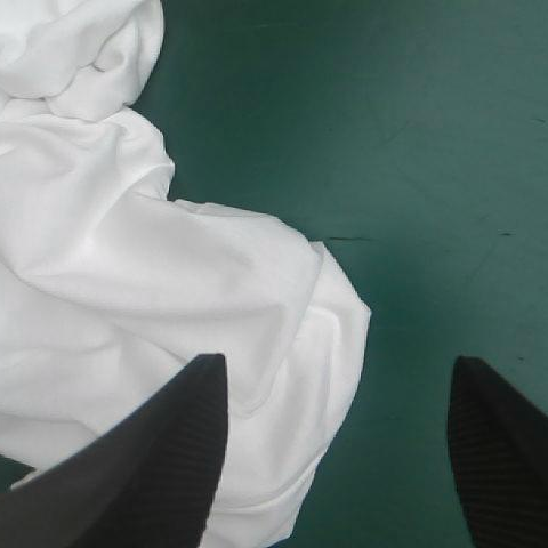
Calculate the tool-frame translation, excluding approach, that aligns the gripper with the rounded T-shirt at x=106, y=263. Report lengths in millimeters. left: 106 millimeters / down: 26 millimeters
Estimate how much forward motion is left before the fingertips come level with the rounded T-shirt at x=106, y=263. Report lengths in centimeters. 13.9 centimeters
